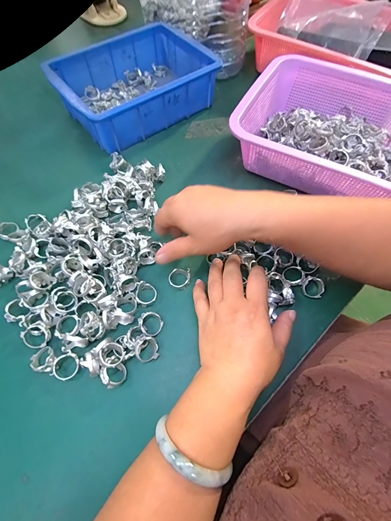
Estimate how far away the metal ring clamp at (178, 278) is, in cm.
30.8
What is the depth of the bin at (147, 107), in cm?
43.9
